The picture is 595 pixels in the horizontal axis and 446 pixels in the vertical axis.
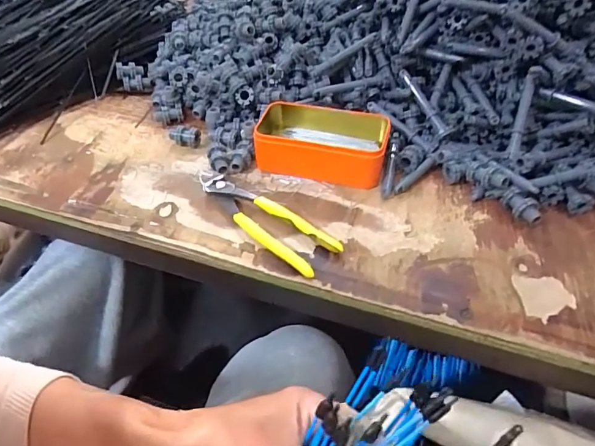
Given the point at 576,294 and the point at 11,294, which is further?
the point at 11,294

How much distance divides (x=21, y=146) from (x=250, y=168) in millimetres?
309

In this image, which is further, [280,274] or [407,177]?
[407,177]

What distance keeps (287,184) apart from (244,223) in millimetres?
76

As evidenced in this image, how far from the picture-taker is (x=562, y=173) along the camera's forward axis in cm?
44.1

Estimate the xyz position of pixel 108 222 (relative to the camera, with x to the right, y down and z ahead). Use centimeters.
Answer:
(-20.1, -0.1, 44.8)

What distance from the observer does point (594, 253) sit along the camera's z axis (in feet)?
1.35

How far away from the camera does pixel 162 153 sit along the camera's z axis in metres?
0.53

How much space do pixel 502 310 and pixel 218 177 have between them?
0.31m

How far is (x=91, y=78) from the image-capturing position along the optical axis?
590 mm

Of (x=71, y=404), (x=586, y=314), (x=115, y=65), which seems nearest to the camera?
(x=71, y=404)

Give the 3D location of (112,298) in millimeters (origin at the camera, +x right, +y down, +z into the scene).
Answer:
(-229, 93, 520)

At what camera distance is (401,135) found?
1.685ft

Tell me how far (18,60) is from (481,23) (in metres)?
0.59

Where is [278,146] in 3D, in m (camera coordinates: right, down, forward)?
(-0.021, -0.084, 0.469)

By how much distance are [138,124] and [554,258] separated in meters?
0.50

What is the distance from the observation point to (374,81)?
1.794 feet

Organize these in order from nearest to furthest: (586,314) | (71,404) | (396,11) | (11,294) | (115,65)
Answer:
(71,404) → (586,314) → (11,294) → (396,11) → (115,65)

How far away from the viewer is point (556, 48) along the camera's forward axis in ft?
1.46

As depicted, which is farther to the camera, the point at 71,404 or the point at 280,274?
the point at 280,274

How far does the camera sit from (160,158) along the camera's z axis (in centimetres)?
52.4

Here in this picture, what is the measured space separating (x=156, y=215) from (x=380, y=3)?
0.39 m

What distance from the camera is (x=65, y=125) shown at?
569mm
